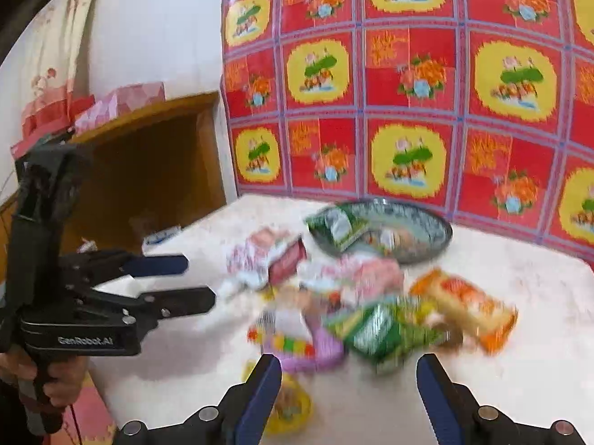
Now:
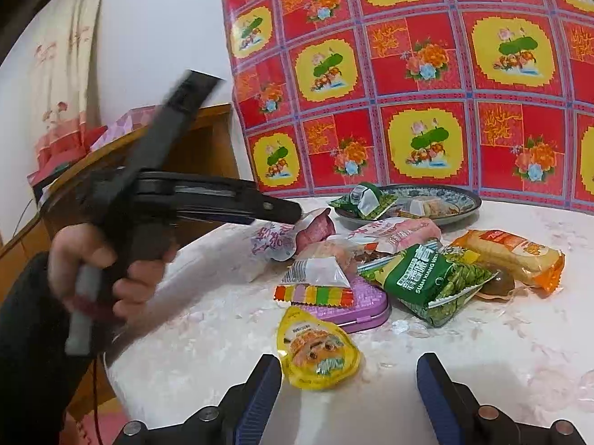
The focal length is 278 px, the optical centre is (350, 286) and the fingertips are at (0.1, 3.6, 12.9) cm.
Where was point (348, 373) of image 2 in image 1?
[304, 420]
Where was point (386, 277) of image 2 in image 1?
[345, 333]
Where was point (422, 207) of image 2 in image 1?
[392, 238]
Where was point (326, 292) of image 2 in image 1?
[292, 342]
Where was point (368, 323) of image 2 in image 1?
[327, 369]
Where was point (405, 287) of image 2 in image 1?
[360, 347]
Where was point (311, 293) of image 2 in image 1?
[279, 342]
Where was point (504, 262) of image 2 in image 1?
[458, 315]
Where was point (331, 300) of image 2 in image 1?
[295, 350]
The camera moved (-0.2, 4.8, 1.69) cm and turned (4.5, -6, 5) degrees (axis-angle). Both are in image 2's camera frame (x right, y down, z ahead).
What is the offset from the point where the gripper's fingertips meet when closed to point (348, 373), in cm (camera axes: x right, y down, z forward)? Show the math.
Same point in image 1: (304, 420)
Lens distortion: too large to triangulate
Depth by eye: about 12.4 cm
Right of the camera = (x - centre x) * depth / focal length = (348 - 350) * 12.4 / 278 = -0.1 cm
Down from the camera = (y - centre y) * depth / focal length = (373 - 286) * 12.4 / 278 = 3.9 cm
From the fingertips = (right, down, depth) - fingertips = (-0.1, 3.9, 12.4) - (0.1, 3.6, 12.9) = (-0.2, 0.3, -0.5) cm
Between the fingers? yes
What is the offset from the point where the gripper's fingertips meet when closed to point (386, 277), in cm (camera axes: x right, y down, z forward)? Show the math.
Same point in image 1: (345, 333)
Lens distortion: small
Corrected for the turn = (345, 333) rotated by (-4.5, 6, -5) degrees = (379, 355)
Disparity in y = 355 - 277 = 78 px
Pixels from centre = 355 - 286 = 69 px
Depth = (focal length * move down - pixels from centre * move ahead) / disparity = (278 * 4.8 - 69 * 1.69) / 78 = (1334.4 - 116.61) / 78 = 1217.79 / 78 = 15.6 cm
Right of the camera = (x - centre x) * depth / focal length = (386 - 350) * 15.6 / 278 = 2.0 cm
Down from the camera = (y - centre y) * depth / focal length = (277 - 286) * 15.6 / 278 = -0.5 cm
From the fingertips = (right, down, depth) - fingertips = (2.0, -0.5, 15.6) - (0.1, 3.6, 12.9) = (1.9, -4.1, 2.7) cm
Between the fingers? no
